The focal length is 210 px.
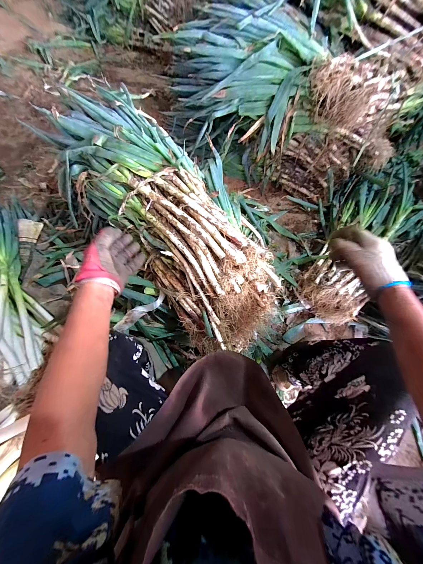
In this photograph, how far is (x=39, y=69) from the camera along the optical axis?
54.76 inches

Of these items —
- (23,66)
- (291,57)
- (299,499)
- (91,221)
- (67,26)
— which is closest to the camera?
(299,499)

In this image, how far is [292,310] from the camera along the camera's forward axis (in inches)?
33.87

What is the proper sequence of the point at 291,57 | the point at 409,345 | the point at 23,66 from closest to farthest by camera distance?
the point at 409,345, the point at 291,57, the point at 23,66

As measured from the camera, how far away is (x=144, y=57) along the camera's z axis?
1555 mm

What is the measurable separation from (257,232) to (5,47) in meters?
2.317

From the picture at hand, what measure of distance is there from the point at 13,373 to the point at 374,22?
1.741m

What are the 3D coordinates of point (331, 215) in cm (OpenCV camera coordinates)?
(58.7, -32.7, 101.7)

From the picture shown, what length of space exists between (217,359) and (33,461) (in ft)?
1.188

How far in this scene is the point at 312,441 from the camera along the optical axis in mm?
399

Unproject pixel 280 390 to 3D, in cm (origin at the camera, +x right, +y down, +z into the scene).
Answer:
(25.1, 40.0, 76.1)

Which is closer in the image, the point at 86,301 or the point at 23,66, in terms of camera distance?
the point at 86,301

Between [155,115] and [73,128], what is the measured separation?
38.48 inches

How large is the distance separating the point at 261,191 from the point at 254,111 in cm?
33.9

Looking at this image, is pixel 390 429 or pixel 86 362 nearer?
pixel 86 362

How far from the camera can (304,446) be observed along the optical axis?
0.389m

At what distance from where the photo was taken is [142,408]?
1.227ft

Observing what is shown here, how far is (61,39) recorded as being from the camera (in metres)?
1.539

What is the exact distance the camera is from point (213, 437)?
399 millimetres

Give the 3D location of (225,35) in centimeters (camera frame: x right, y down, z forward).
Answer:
(5.5, -97.5, 82.0)

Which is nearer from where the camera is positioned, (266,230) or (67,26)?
(266,230)

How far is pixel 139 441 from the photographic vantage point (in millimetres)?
357

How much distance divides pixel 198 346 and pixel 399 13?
4.725 ft
